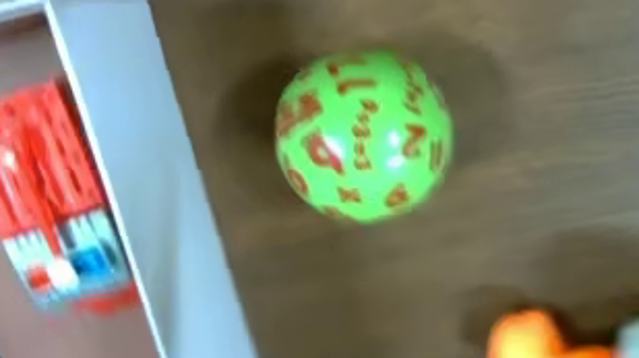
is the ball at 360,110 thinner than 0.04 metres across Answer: No.
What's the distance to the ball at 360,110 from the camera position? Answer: 22.8 centimetres.
